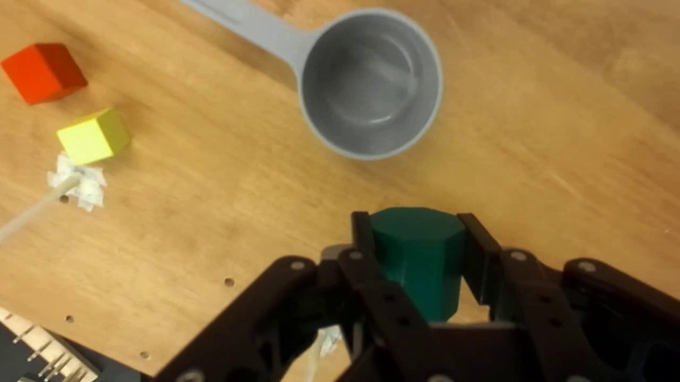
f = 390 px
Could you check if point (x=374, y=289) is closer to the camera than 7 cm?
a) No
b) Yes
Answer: a)
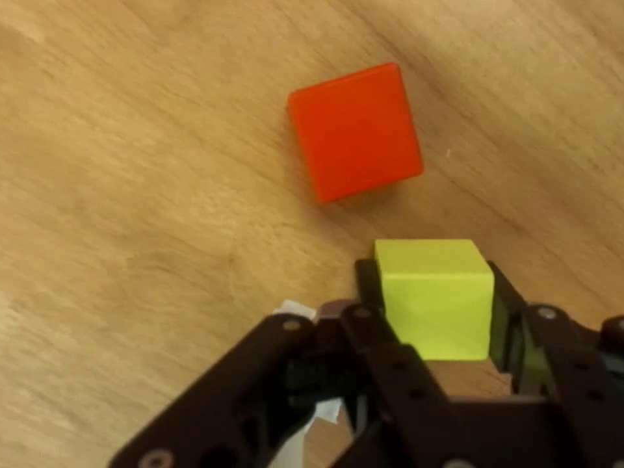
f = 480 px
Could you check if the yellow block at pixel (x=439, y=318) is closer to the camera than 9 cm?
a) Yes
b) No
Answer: b)
